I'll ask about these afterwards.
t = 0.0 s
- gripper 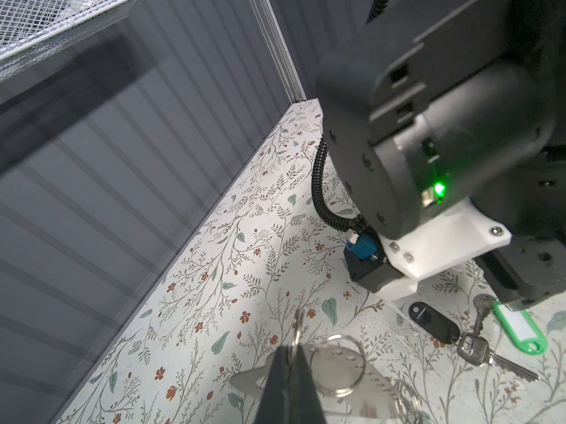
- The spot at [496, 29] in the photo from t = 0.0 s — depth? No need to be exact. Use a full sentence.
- The z-distance from the camera to the spot at [496, 29] in the photo from t = 0.0 s is 7cm.
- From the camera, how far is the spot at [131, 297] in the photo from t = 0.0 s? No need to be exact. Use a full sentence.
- The depth of the spot at [131, 297] in the photo from t = 0.0 s is 51cm.
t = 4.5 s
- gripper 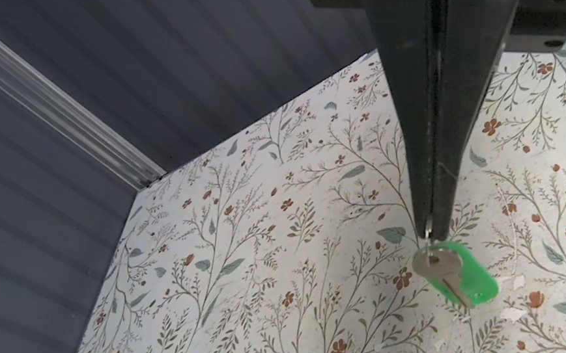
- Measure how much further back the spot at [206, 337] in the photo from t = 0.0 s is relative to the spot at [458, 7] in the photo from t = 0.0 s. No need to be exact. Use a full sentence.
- The difference in camera distance, the spot at [206, 337] in the photo from t = 0.0 s minus the spot at [458, 7] in the photo from t = 0.0 s, is 30cm.
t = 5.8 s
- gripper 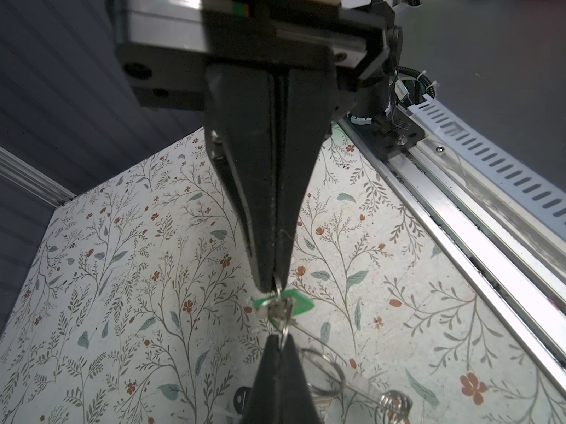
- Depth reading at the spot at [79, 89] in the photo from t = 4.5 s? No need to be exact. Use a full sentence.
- The distance between the camera and the spot at [79, 89] in the photo from t = 4.5 s comes out to 82cm.
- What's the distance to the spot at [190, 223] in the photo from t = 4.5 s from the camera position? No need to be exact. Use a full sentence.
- The range from the camera to the spot at [190, 223] in the photo from t = 4.5 s is 65cm.
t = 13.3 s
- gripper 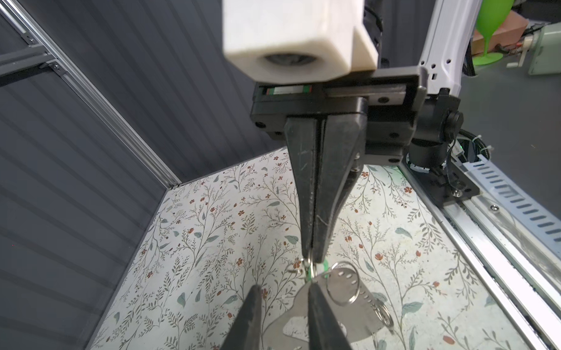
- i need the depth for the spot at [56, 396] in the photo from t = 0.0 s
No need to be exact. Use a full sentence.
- The spot at [56, 396] in the photo from t = 0.0 s is at a depth of 42cm.
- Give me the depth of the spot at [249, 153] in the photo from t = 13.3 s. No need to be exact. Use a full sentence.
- The estimated depth of the spot at [249, 153] in the photo from t = 13.3 s from the camera is 76cm.
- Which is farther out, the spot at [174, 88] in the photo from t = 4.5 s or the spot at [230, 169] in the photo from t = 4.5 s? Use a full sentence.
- Of the spot at [174, 88] in the photo from t = 4.5 s and the spot at [230, 169] in the photo from t = 4.5 s, the camera is farther from the spot at [174, 88] in the photo from t = 4.5 s.
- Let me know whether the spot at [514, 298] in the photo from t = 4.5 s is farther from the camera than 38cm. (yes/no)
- No.
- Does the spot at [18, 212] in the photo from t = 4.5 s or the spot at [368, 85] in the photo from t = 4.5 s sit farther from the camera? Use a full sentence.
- Of the two, the spot at [18, 212] in the photo from t = 4.5 s and the spot at [368, 85] in the photo from t = 4.5 s, the farther is the spot at [18, 212] in the photo from t = 4.5 s.
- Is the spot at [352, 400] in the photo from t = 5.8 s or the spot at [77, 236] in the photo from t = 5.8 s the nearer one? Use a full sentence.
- In the depth comparison of the spot at [352, 400] in the photo from t = 5.8 s and the spot at [77, 236] in the photo from t = 5.8 s, the closer one is the spot at [352, 400] in the photo from t = 5.8 s.
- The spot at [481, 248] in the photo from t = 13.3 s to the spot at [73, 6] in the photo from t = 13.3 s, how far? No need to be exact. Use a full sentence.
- The straight-line distance between the spot at [481, 248] in the photo from t = 13.3 s and the spot at [73, 6] in the photo from t = 13.3 s is 93cm.
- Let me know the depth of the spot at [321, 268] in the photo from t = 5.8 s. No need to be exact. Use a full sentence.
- The photo places the spot at [321, 268] in the photo from t = 5.8 s at a depth of 29cm.
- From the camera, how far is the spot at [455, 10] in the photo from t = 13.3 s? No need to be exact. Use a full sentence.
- The distance between the camera and the spot at [455, 10] in the photo from t = 13.3 s comes out to 29cm.
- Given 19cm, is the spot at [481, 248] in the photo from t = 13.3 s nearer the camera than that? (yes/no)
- No.
